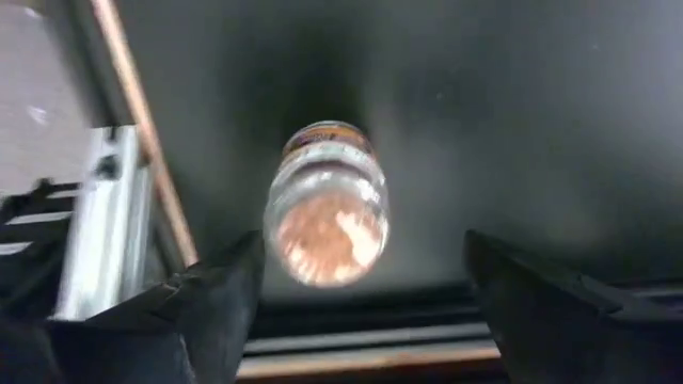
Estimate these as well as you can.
<question>Is the spot at pixel (457, 350) farther from the camera than the spot at pixel (652, 47), or is it the other way around?</question>
<answer>Looks like the spot at pixel (457, 350).</answer>
<question>Which one's further back, the spot at pixel (519, 37) or the spot at pixel (655, 272)?</question>
<answer>My answer is the spot at pixel (655, 272).</answer>
<question>Give me the range from the camera to the spot at pixel (604, 42).</question>
<answer>Around 5.6 inches.</answer>
<question>Using depth, how far is the spot at pixel (519, 37) from the spot at pixel (457, 350)?</question>
<answer>It's about 6.8 inches.</answer>
<question>distance the spot at pixel (604, 42) and the spot at pixel (652, 47)</question>
<answer>Estimated: 0.8 inches.</answer>
